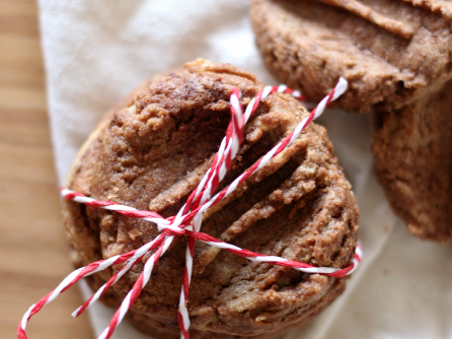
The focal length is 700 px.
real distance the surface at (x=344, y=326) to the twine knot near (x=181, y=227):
7 cm.
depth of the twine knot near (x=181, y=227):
14 cm.
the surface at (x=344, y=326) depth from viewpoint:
19 cm.
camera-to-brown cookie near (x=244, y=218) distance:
14 cm.
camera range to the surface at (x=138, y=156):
15 cm.
